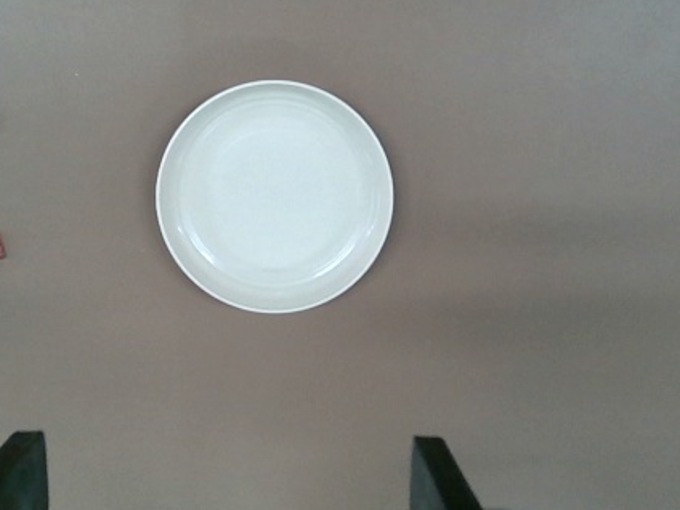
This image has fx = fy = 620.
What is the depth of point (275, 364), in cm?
57.8
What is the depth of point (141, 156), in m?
0.536
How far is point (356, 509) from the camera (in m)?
0.612
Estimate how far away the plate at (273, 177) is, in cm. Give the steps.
Actual size: about 19.7 cm
Edge pixels: (156, 196), (392, 196)
Size in the image = 392 - 156 = 236 px
Distance = focal length * actual size / size in the image = 620 * 19.7 / 236 = 51.8 cm
